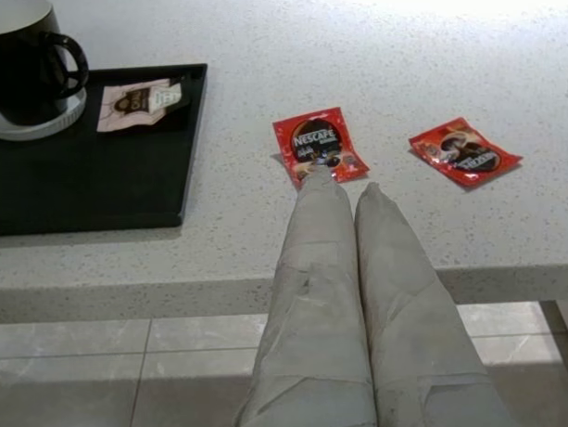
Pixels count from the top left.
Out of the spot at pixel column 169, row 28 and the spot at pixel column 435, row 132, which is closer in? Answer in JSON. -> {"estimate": "spot at pixel column 435, row 132"}
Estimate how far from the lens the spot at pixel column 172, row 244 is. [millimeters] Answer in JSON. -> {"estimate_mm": 455}
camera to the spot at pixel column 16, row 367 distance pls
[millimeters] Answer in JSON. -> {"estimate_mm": 1417}
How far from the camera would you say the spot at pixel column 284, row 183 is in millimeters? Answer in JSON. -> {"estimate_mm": 505}
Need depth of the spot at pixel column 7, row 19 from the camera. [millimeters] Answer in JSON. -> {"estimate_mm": 543}
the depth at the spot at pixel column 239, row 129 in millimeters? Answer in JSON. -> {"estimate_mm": 572}
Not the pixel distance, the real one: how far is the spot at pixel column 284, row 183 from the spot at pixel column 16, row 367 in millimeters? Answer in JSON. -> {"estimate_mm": 1178}
